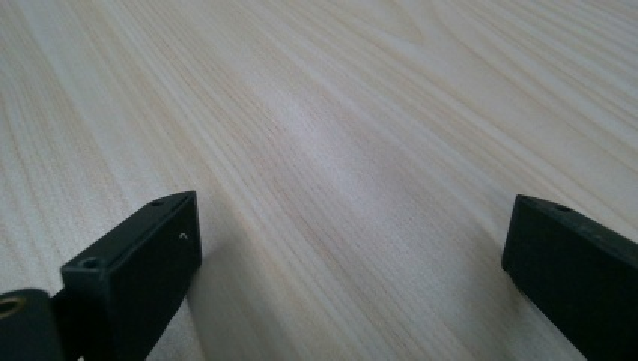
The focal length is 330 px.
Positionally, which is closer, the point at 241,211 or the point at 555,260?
the point at 555,260

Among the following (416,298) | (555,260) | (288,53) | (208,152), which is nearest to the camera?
(555,260)

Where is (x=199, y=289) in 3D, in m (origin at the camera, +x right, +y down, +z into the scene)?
(-0.035, 0.032, 0.095)

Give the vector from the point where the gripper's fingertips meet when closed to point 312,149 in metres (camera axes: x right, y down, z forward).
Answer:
(-0.011, -0.017, 0.004)

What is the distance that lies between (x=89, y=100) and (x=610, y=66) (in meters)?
0.21

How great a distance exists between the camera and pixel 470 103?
0.13m

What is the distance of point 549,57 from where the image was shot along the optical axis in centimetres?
13.7

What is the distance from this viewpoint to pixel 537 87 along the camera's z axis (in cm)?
12.9

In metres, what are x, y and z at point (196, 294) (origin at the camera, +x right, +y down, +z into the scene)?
(-0.035, 0.033, 0.095)

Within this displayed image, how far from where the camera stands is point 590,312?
0.06m

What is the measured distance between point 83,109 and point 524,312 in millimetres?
167

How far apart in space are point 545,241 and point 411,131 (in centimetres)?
6.0

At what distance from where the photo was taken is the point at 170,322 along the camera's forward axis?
3.55 inches

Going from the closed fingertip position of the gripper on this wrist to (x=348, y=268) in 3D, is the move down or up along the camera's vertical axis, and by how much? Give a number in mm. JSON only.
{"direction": "down", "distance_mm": 20}

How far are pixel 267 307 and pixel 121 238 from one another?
0.05 meters

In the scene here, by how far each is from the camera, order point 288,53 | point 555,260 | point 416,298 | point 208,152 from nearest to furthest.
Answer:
point 555,260 < point 416,298 < point 208,152 < point 288,53

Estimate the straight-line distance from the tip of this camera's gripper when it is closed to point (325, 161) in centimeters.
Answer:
1.5

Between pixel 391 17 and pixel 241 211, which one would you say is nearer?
pixel 241 211

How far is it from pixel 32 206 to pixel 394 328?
122mm

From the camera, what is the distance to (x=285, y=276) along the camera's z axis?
0.10 metres

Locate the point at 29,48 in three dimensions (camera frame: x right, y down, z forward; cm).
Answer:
(-12.7, -5.8, 14.3)

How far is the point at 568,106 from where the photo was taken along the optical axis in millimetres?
125

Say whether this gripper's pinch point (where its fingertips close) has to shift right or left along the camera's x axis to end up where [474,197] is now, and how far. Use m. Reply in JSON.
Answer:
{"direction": "right", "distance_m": 0.043}

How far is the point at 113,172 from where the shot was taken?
0.372 feet

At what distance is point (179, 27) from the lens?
0.485 feet
